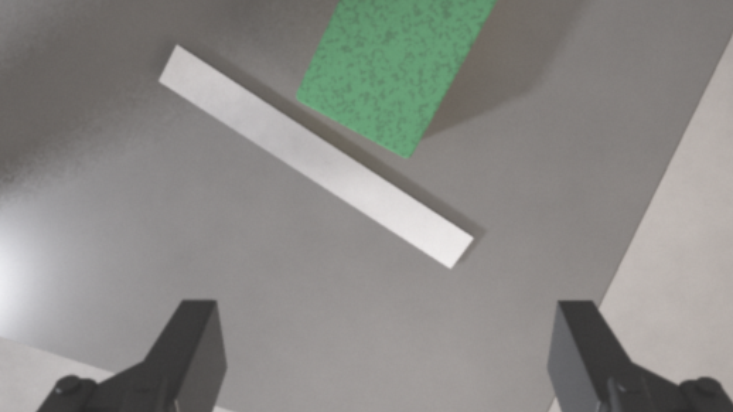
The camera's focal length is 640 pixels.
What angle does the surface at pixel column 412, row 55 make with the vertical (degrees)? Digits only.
90
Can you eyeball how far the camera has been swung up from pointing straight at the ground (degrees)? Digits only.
17
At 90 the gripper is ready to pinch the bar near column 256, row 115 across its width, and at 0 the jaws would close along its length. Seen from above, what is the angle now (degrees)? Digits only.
33
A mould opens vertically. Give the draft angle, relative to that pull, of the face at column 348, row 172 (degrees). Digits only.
90
